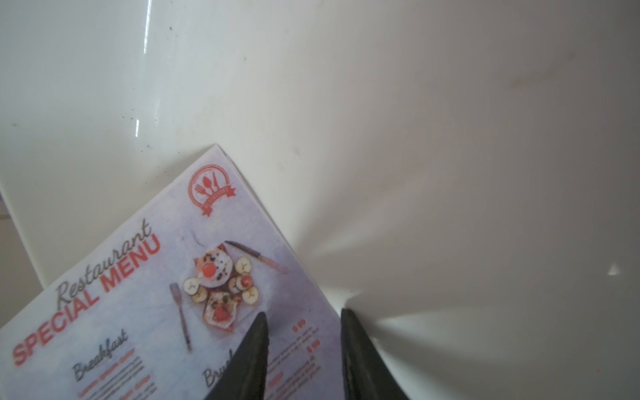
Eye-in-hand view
Please tell me whether point (x=439, y=236) or point (x=191, y=207) is farther from the camera. Answer in a sentence.
Between point (x=191, y=207) and point (x=439, y=236), the one that lies farther from the camera is point (x=191, y=207).
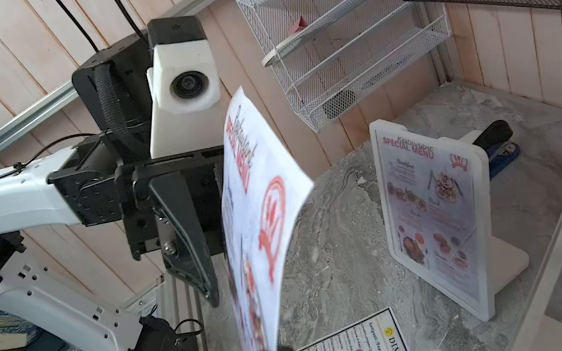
Please tell me whether point (x=368, y=108) or point (x=401, y=199) is farther from the camera. Answer in a sentence.
Between point (x=401, y=199) and point (x=368, y=108), the one that lies farther from the camera is point (x=368, y=108).
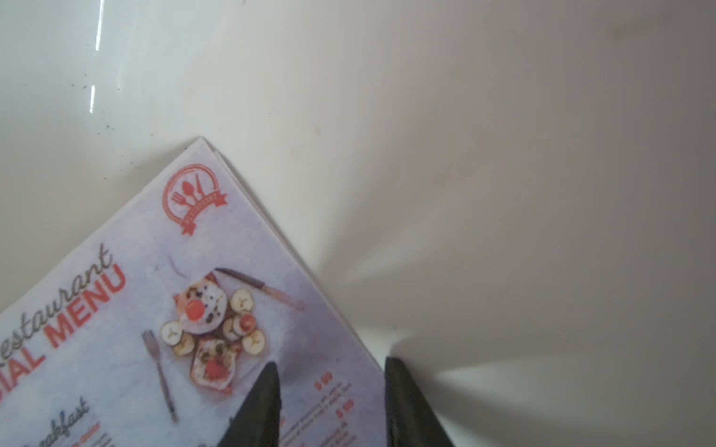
Please tell me whether point (x=1, y=239) or point (x=467, y=327) is farther from the camera. Answer in a sentence.
Between point (x=467, y=327) and point (x=1, y=239), the one that lies farther from the camera is point (x=1, y=239).
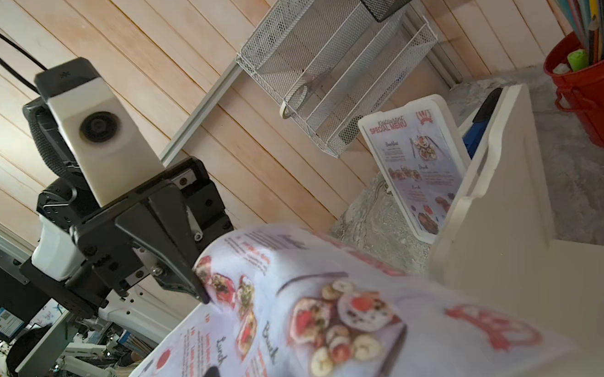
Please tell me whether point (x=24, y=19) or point (x=603, y=165) is farther from the camera. Answer in a sentence.
Between point (x=603, y=165) and point (x=24, y=19), the one that lies farther from the camera is point (x=24, y=19).
